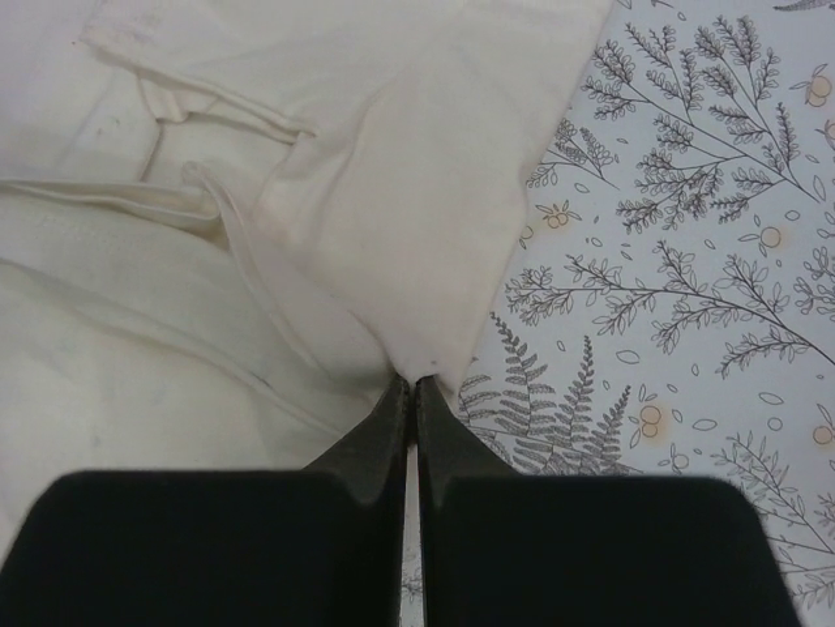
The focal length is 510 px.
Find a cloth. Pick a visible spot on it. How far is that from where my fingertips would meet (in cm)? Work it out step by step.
Where the fingertips would meet: pixel (413, 385), depth ≈ 14.9 cm
Cloth: pixel (415, 110), depth ≈ 20.2 cm
Ahead = object depth - fingertip depth = 20.2 - 14.9 = 5.3 cm
Right of the fingertips ≈ 0.0 cm
Down from the fingertips ≈ -10.1 cm
Total distance = √(ahead² + right² + down²) = √(5.3² + 0.0² + (-10.1)²) = 11.4 cm
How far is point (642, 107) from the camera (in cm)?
21.7
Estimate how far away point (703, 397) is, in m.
0.22
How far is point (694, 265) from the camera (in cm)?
21.9
